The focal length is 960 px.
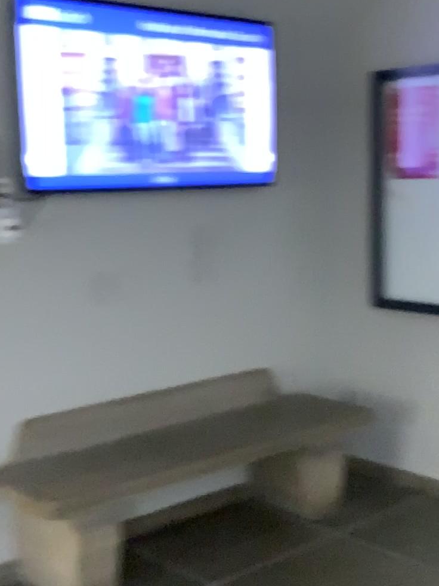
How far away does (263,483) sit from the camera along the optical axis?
172 inches

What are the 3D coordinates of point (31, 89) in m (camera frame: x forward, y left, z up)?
(3.62, 0.69, 0.75)

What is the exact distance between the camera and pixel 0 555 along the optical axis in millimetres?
3778

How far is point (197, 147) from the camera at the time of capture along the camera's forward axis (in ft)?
13.5

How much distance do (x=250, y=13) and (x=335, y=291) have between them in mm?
1425

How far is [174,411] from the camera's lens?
13.6 ft

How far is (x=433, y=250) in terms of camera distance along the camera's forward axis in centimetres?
444

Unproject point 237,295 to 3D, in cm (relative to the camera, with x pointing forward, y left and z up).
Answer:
(446, -8, -1)

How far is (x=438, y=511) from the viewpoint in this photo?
14.1 feet

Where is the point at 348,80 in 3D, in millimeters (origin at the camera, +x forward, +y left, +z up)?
(4762, -643, 1053)

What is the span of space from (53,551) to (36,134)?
59.9 inches

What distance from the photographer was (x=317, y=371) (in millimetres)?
4872

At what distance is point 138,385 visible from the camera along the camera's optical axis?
4.14 m

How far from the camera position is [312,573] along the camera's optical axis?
3.68 metres
